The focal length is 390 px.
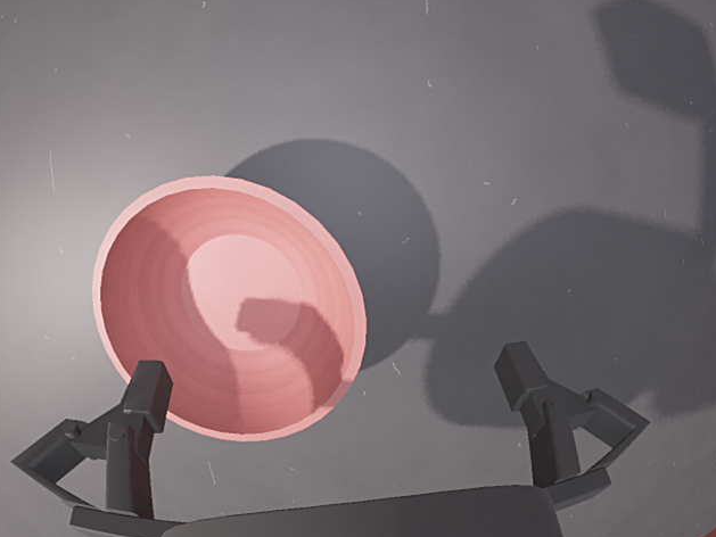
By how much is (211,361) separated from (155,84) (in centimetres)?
9.9

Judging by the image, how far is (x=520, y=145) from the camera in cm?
11.6

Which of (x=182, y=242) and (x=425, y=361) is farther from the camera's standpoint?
(x=425, y=361)

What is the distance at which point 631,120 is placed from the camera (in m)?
0.11

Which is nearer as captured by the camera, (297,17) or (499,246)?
(297,17)

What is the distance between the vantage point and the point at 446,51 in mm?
107

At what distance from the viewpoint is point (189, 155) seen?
11.5 centimetres

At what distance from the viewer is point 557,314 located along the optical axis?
0.13 metres

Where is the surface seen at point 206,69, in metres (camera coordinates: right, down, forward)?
(-0.047, -0.065, 0.107)

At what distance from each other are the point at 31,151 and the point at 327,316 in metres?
0.14

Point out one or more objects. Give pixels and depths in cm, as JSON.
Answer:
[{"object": "bowl", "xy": [231, 306], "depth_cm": 12.6}]

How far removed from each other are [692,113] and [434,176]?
0.405ft

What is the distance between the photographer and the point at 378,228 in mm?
123

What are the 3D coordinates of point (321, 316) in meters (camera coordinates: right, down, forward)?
(-0.011, 0.015, 0.121)

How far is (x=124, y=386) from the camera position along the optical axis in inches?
5.53

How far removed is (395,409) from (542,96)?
4.93 inches

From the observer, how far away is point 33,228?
11.9 cm
